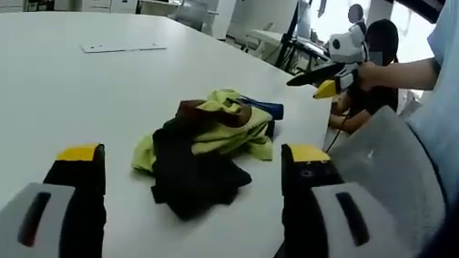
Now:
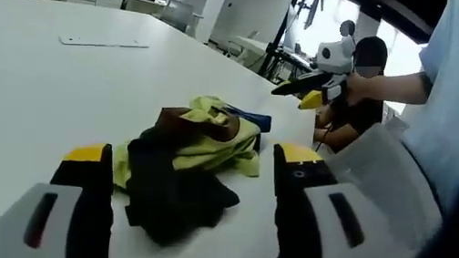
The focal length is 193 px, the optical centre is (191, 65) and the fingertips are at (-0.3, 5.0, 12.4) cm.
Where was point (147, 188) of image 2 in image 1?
[169, 171]
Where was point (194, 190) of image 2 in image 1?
[211, 171]
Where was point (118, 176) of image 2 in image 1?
[145, 161]
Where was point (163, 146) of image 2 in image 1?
[182, 134]
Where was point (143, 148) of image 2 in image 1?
[165, 136]
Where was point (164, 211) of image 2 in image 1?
[184, 189]
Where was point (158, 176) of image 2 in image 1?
[178, 160]
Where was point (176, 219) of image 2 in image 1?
[193, 198]
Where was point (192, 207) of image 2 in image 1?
[208, 188]
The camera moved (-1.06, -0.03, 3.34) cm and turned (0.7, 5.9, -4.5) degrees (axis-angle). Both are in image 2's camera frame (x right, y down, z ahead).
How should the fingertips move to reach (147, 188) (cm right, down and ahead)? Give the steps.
In image 1: (169, 171)
Lens distortion: too large to triangulate
Depth by eye: about 14.5 cm
Right of the camera: about -3.9 cm
Down from the camera: about 11.2 cm
Offset = (right, down, depth) - fingertips = (-3.9, 11.2, 14.5) - (-0.3, 5.0, 12.4) = (-3.6, 6.2, 2.1) cm
Would closing now pinch that exact spot? no
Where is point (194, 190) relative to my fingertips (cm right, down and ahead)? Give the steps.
In image 1: (211, 171)
Lens distortion: too large to triangulate
Depth by eye: about 17.1 cm
Right of the camera: about 0.3 cm
Down from the camera: about 13.1 cm
Offset = (right, down, depth) - fingertips = (0.3, 13.1, 17.1) - (-0.3, 5.0, 12.4) = (0.6, 8.1, 4.7) cm
Would closing now pinch that exact spot? no
